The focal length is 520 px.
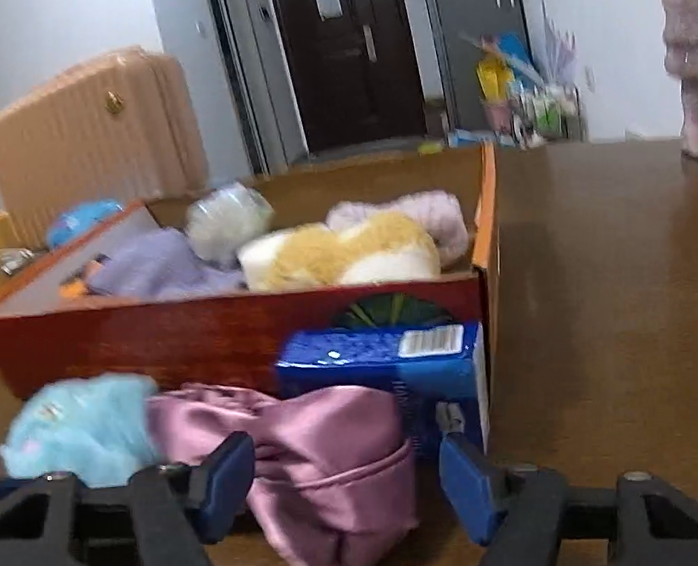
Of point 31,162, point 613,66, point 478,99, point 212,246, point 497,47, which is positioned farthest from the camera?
point 478,99

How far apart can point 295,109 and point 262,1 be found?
3.556 feet

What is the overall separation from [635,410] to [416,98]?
466.9cm

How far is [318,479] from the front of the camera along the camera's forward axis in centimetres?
13.9

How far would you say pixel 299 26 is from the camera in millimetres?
4363

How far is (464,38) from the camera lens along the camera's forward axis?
107.61 inches

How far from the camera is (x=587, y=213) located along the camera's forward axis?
40.2 centimetres

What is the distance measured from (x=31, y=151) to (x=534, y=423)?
70.3cm

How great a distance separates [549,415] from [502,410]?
21 millimetres

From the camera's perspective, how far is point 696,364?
0.209m

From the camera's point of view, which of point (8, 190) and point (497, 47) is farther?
point (497, 47)

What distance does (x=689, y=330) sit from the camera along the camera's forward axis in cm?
23.3

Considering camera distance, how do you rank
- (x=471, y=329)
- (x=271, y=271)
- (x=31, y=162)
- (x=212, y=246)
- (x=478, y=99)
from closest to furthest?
(x=471, y=329) → (x=271, y=271) → (x=212, y=246) → (x=31, y=162) → (x=478, y=99)

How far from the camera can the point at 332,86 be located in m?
4.554

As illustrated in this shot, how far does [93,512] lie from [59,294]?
13.27 inches

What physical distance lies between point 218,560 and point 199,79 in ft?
10.654

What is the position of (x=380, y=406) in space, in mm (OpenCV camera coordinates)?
(9, 37, 154)

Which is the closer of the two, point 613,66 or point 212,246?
point 212,246

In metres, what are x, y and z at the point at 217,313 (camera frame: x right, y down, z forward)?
(-0.057, 0.013, 0.219)

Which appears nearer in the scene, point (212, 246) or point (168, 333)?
point (168, 333)

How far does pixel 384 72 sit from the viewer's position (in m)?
4.450

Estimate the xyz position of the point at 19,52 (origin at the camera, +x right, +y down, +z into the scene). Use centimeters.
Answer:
(-208.6, -151.6, 259.7)

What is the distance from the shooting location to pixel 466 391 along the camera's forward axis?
17.4cm
